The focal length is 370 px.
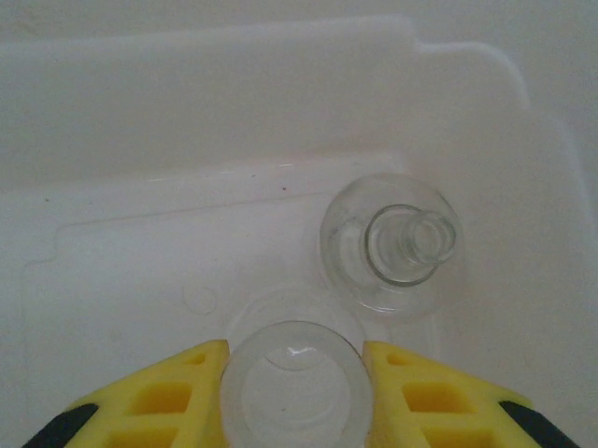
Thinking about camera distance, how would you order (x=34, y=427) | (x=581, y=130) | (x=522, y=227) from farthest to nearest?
1. (x=34, y=427)
2. (x=522, y=227)
3. (x=581, y=130)

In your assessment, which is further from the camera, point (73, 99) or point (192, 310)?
point (192, 310)

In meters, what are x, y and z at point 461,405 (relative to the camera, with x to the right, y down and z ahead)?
(0.028, 0.031, 0.062)

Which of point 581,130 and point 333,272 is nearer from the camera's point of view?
point 581,130

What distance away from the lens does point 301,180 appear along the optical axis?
233 mm

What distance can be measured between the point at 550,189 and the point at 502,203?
0.03m

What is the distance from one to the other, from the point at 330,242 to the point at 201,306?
0.09 m

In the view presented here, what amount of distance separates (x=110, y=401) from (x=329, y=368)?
4.0 cm

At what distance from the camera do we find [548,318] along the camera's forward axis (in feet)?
0.48

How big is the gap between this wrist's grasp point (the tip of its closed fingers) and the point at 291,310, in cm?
13.2

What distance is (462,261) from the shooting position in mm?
199

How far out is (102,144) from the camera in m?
0.17

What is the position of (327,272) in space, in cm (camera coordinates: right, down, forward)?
(2.1, 2.9, 22.8)

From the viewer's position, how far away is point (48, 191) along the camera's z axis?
0.22 metres

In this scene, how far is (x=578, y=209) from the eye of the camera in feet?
0.42

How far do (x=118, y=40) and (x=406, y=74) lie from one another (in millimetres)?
111

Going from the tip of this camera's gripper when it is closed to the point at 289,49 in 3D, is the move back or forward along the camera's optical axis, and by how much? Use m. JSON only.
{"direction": "forward", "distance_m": 0.036}

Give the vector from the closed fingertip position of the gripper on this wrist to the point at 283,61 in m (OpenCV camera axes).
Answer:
(-0.005, -0.096, 0.042)

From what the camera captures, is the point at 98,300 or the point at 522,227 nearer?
the point at 522,227

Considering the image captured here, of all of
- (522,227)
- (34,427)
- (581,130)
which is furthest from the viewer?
(34,427)

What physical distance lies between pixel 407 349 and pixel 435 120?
0.14m

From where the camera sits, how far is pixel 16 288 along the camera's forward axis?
0.21 metres

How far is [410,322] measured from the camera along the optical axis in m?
0.23

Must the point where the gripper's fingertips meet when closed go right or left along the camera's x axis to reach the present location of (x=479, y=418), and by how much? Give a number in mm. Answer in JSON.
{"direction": "right", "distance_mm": 28}

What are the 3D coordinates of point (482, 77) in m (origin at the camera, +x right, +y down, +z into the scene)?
(0.080, -0.062, 0.153)

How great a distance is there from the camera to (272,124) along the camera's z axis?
0.18 m

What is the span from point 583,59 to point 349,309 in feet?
0.54
